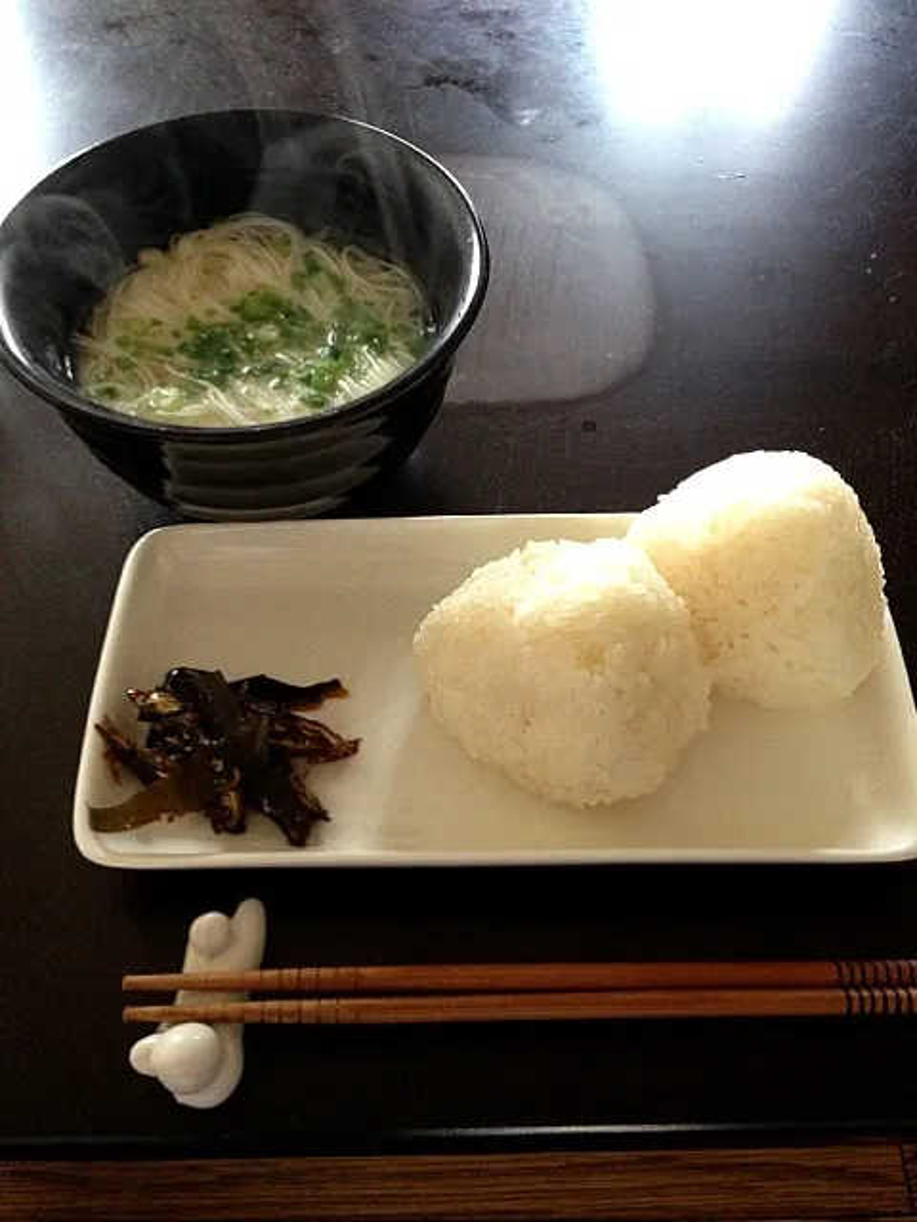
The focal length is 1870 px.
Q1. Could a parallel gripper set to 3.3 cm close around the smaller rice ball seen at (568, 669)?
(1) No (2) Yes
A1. (1) No

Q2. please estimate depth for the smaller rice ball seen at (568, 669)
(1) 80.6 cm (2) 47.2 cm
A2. (2) 47.2 cm

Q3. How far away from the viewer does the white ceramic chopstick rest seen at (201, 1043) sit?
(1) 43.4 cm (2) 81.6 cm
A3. (1) 43.4 cm

